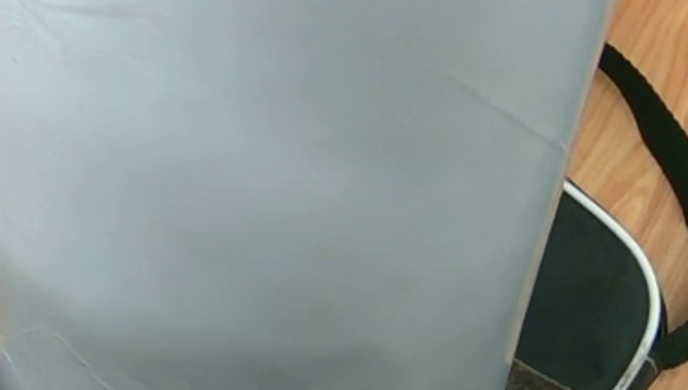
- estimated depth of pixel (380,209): 6.5 cm
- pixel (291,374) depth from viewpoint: 7.1 cm
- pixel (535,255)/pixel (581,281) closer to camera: Pixel (535,255)
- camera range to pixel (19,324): 7.6 cm
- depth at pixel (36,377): 7.8 cm
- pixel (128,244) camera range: 6.5 cm
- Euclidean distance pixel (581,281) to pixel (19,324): 24.4 cm
